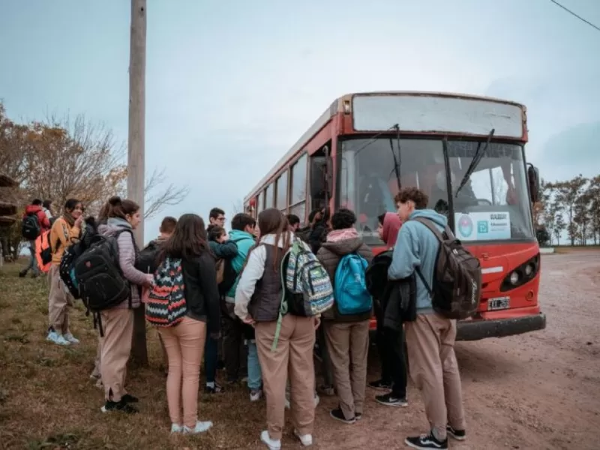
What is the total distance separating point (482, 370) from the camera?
6.09m

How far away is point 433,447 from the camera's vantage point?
3.80m

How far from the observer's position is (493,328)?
5.29 m

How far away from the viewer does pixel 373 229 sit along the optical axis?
5.38 m

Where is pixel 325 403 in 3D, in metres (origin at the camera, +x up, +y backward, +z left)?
(-1.88, -5.02, -0.27)

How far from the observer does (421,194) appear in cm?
408

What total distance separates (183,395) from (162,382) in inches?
56.8

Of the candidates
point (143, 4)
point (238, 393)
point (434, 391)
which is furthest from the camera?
point (143, 4)

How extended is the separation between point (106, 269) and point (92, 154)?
55.3ft

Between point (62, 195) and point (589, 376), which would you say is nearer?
point (589, 376)

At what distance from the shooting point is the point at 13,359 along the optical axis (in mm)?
5426

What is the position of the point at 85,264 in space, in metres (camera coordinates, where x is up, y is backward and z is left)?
(-0.33, -3.99, 1.80)

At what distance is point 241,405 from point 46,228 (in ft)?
21.3

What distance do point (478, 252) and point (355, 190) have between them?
158cm

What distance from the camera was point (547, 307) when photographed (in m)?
11.4

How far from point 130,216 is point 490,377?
4.57 metres

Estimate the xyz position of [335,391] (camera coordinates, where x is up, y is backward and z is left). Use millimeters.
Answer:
(-1857, -5297, -396)

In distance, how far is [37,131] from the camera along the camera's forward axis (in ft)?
63.4

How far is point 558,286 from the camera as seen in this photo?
51.6ft

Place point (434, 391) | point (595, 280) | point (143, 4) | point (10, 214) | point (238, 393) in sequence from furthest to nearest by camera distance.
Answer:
point (595, 280) → point (10, 214) → point (143, 4) → point (238, 393) → point (434, 391)

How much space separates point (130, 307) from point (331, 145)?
9.35ft

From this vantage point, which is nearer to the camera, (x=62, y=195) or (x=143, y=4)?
(x=143, y=4)

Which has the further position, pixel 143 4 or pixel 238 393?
pixel 143 4
